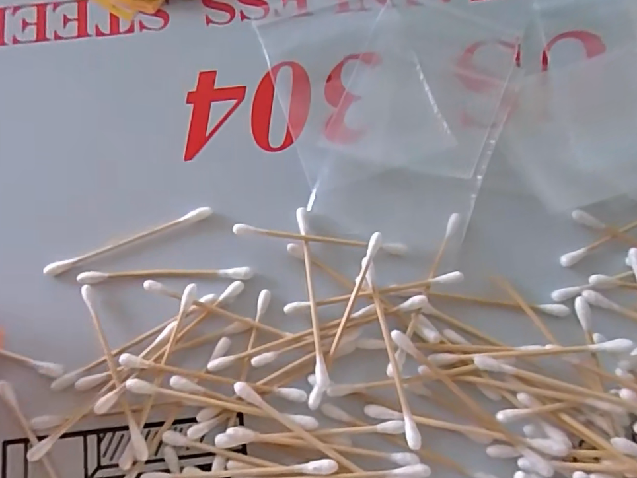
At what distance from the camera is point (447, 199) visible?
20.6 cm

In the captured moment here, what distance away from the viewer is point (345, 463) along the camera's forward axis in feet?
0.580

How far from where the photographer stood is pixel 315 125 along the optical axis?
21.8 centimetres

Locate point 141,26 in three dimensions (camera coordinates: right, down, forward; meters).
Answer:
(-0.086, -0.104, 0.237)

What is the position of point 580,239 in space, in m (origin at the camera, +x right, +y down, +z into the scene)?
(0.109, 0.000, 0.203)

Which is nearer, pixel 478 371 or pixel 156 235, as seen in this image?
pixel 478 371

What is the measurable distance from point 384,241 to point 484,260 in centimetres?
4.2

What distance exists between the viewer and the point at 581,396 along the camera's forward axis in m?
0.175

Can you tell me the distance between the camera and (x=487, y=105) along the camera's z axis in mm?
217

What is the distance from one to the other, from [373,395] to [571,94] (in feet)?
0.525

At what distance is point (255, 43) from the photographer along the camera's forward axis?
0.232 metres

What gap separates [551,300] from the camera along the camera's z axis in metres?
0.198

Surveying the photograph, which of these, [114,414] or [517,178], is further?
[517,178]

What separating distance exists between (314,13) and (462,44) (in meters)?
0.072

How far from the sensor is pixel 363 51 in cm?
22.9

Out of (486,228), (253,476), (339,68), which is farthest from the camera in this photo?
(339,68)

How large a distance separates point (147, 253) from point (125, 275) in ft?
0.041

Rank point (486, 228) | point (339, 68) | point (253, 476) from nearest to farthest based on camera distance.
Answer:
point (253, 476) < point (486, 228) < point (339, 68)

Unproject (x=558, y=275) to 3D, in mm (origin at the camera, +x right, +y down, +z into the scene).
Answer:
(99, 15, 200)

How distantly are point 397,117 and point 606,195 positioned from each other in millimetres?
94

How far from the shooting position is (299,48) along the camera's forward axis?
230 mm

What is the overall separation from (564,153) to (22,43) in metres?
0.257

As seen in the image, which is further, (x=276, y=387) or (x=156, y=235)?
(x=156, y=235)
